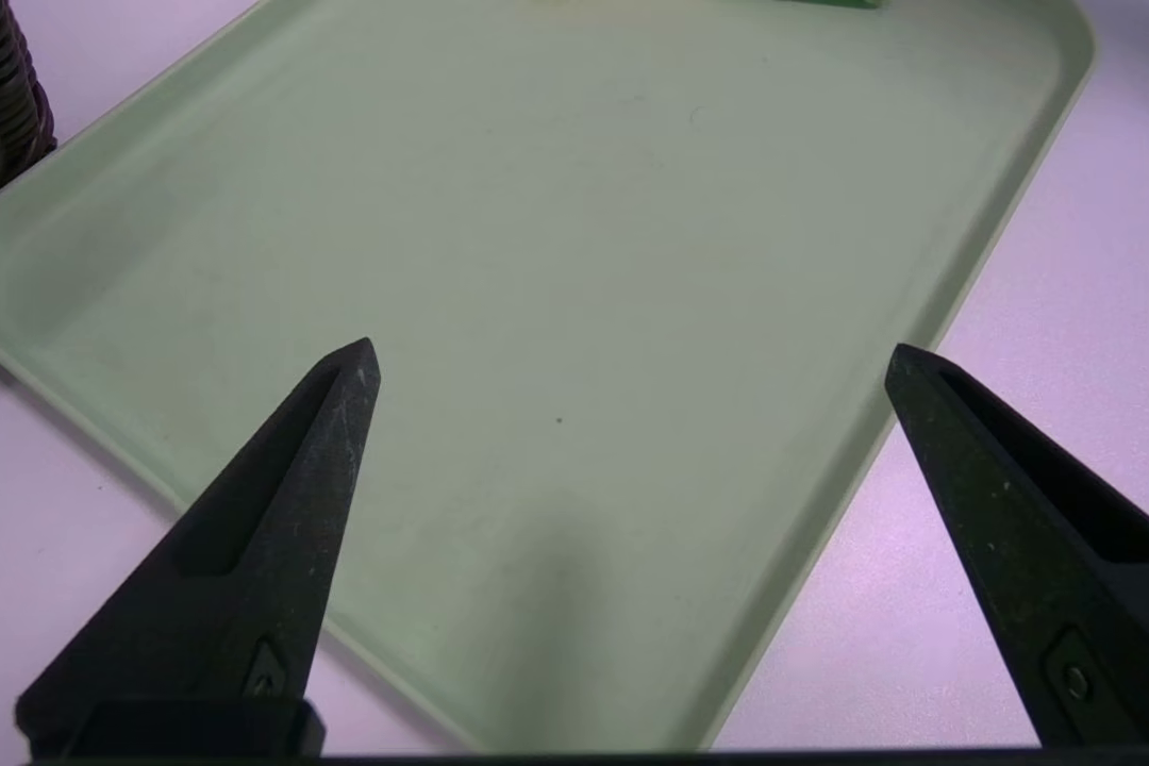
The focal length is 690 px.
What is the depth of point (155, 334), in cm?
21.6
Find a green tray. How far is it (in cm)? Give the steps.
Pixel: (637, 205)
Edges: (199, 49), (881, 436)
Size in pixels = √((881 - 199)² + (436 - 49)²) = 784 px
Real size ≈ 27.4 cm
Depth = focal length × real size / size in pixels = 690 × 27.4 / 784 = 24.1 cm
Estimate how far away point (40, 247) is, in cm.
22.2
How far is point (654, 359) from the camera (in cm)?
23.0
